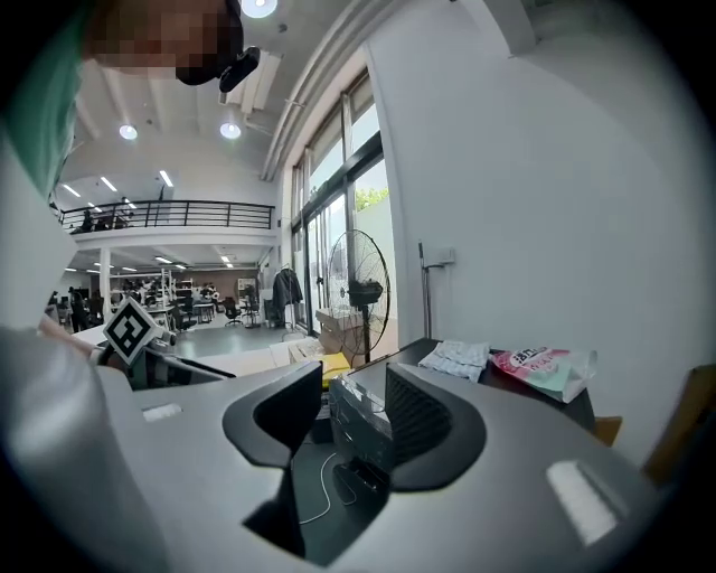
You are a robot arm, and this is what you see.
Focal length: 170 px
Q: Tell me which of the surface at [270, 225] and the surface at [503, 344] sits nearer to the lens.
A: the surface at [503, 344]
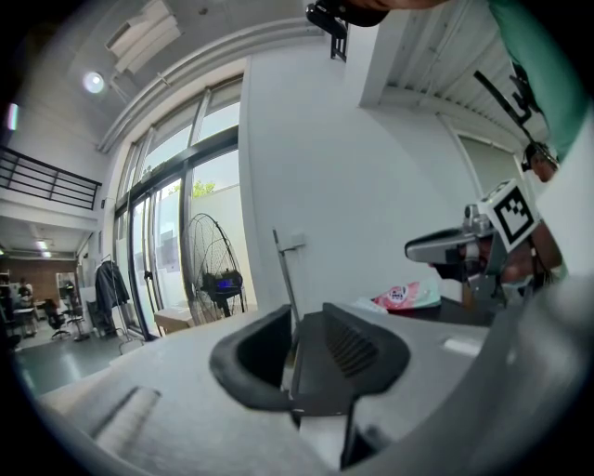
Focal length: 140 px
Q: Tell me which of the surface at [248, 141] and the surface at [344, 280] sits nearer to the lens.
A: the surface at [344, 280]
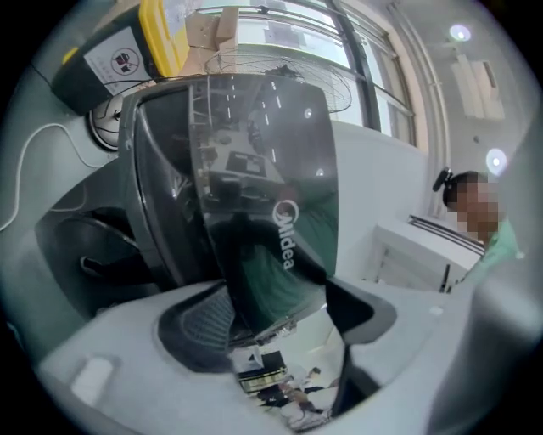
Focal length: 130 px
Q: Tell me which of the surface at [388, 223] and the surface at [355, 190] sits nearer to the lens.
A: the surface at [355, 190]
